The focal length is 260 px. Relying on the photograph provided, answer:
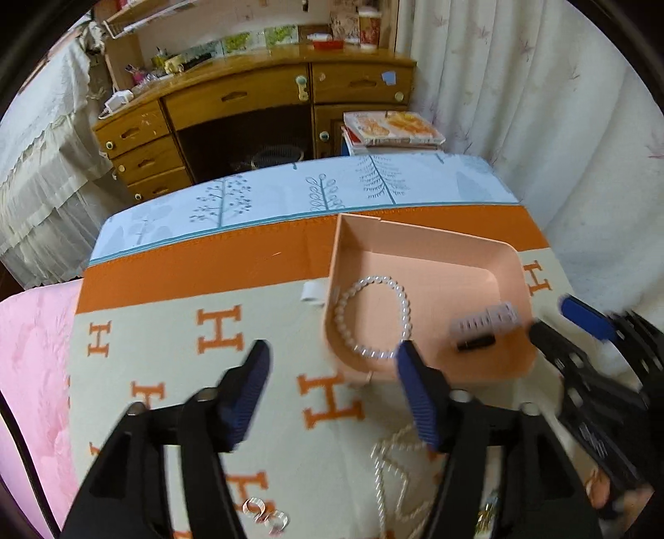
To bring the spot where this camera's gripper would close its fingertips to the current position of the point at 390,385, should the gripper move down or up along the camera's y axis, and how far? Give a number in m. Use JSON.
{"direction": "down", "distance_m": 0.048}

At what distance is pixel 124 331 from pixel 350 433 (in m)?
0.250

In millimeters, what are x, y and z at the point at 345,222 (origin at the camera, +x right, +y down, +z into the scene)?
(12, -51, 215)

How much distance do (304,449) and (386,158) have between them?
36.8cm

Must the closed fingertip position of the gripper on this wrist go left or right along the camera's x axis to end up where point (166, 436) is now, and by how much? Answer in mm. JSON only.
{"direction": "left", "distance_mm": 55}

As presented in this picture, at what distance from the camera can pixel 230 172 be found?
1015 millimetres

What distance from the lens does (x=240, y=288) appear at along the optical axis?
0.232 metres

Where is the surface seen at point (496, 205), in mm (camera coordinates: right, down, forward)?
(232, -106, 291)

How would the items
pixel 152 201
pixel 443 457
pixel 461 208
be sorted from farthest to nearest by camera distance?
pixel 152 201
pixel 461 208
pixel 443 457

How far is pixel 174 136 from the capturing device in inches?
26.73

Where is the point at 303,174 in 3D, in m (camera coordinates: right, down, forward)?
(-0.036, -0.142, 0.318)

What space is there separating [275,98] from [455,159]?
0.622m

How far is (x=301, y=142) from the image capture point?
0.994m

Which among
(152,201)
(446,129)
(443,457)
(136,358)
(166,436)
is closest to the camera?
(166,436)

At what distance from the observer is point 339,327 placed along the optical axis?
0.669 ft

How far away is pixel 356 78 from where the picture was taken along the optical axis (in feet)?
2.025

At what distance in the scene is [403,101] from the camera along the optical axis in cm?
69.9

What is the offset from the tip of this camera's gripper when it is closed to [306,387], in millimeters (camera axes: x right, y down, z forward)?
(-19, 48, 57)

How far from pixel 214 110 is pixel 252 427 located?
0.886 m

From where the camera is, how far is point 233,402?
0.234 feet

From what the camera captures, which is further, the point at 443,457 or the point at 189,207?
the point at 189,207

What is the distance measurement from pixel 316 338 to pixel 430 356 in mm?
98

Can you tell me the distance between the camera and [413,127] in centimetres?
58.5

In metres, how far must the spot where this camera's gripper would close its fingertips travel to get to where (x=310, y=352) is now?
0.077

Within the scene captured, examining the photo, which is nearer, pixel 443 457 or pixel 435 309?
pixel 443 457

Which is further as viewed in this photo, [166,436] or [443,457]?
[443,457]

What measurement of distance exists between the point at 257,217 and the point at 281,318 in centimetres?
12.9
